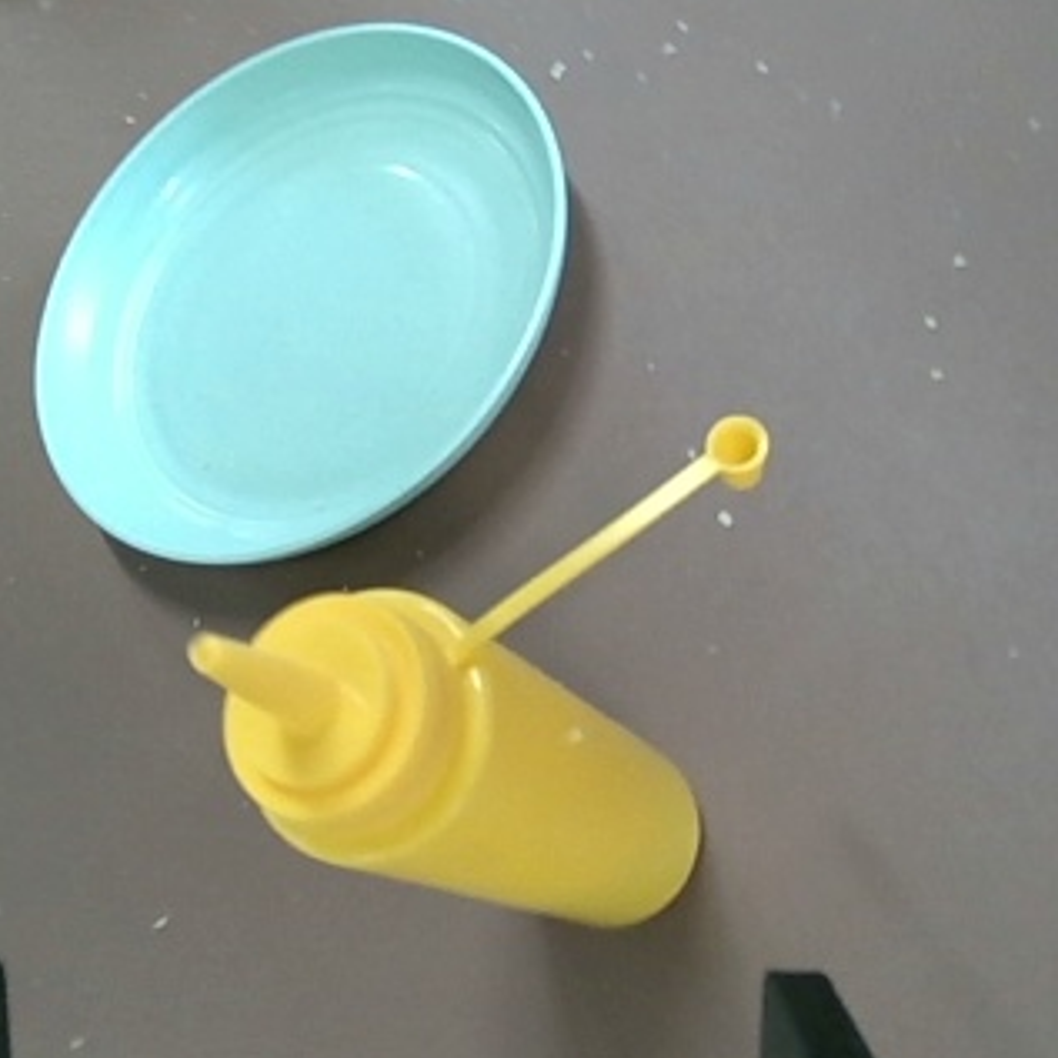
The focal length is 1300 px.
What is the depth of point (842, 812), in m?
0.31
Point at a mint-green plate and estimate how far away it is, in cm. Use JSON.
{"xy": [298, 305], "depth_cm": 44.0}
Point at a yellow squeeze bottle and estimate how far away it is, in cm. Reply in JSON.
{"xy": [412, 755], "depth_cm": 19.8}
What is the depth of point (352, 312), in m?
0.43
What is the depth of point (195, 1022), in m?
0.36
